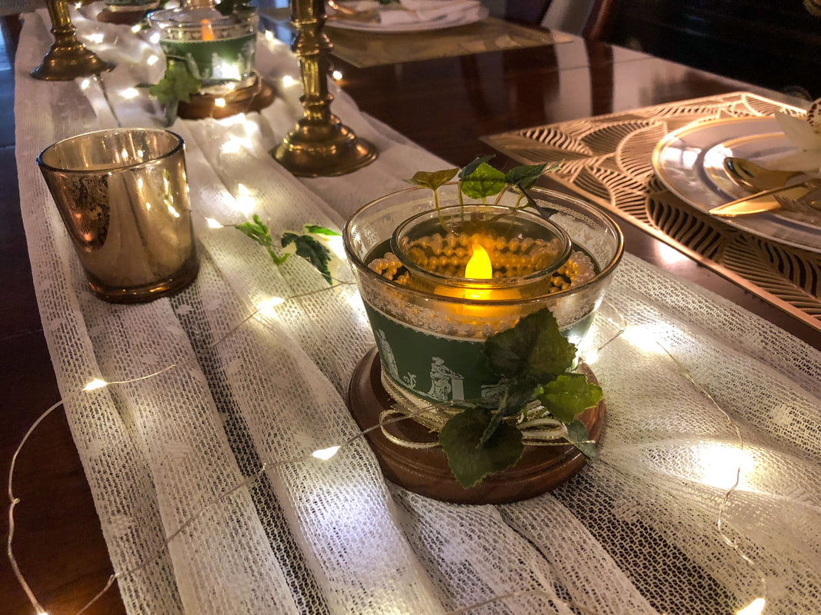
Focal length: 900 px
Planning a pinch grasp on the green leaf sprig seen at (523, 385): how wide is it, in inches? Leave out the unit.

2.4

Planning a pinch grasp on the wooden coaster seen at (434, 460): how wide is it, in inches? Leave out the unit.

3.9

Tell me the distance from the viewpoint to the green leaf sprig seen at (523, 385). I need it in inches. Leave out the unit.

14.2

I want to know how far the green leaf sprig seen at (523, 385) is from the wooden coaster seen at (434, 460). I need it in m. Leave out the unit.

0.060

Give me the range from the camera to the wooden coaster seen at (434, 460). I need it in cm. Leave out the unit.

39.4

